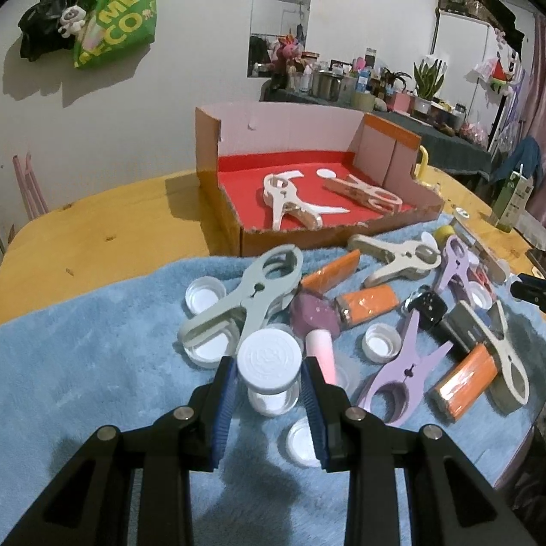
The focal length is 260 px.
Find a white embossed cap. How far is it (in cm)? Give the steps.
Position in the image: (268, 357)
Edges: (259, 393), (278, 329)
Apparent size = √((278 − 259)² + (393 − 329)²) = 67 px
Real size ≈ 3.2 cm
Depth = focal length × real size / apparent size = 260 × 3.2 / 67 = 12.4 cm
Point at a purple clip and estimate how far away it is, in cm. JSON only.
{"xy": [404, 376], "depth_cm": 15.8}
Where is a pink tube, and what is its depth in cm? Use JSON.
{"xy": [318, 341], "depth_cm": 16.3}
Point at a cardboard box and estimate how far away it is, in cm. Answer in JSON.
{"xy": [242, 140], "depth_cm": 32.5}
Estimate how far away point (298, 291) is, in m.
0.190
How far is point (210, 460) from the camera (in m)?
0.064
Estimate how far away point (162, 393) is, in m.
0.150
